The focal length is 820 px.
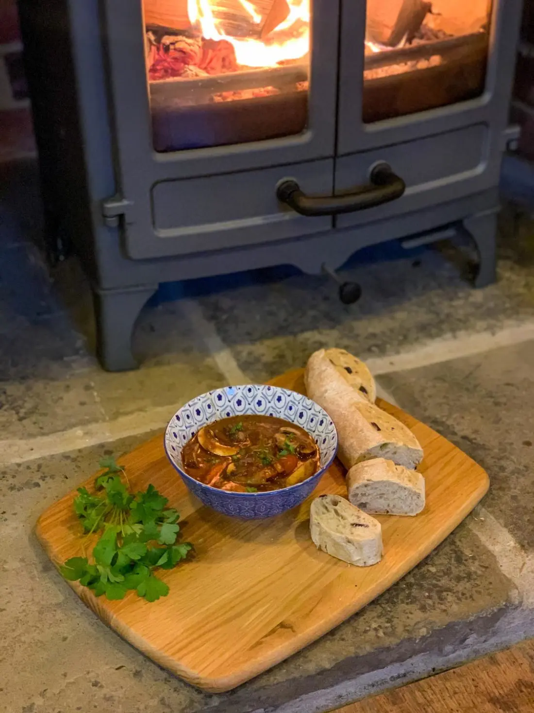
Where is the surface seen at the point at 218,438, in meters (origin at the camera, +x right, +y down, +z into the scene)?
(-0.06, 0.10, 1.00)

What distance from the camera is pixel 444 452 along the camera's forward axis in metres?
1.09

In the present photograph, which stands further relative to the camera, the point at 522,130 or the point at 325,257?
the point at 522,130

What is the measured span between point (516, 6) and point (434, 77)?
0.58ft

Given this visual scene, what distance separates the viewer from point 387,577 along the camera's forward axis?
2.98 ft

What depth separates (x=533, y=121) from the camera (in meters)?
1.85

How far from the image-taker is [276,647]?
83cm

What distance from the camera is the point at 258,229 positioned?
4.17 ft

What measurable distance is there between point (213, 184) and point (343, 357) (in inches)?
12.6

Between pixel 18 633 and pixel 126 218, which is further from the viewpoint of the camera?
pixel 126 218

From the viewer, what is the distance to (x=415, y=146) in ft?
4.35

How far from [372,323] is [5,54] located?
833 mm

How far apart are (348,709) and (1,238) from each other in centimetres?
115

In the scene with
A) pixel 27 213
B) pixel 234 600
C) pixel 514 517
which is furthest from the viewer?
pixel 27 213

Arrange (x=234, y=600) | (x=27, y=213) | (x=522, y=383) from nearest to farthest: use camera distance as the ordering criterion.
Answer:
(x=234, y=600) → (x=522, y=383) → (x=27, y=213)

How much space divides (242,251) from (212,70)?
276 millimetres

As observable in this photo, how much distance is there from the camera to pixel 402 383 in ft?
4.28

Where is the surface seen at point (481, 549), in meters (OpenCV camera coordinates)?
(0.26, 0.24, 1.00)

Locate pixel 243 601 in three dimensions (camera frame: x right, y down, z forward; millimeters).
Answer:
(-25, 263, 878)

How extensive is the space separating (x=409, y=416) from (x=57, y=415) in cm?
53

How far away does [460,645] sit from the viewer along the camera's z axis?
94 centimetres

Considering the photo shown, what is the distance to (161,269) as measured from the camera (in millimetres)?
1262
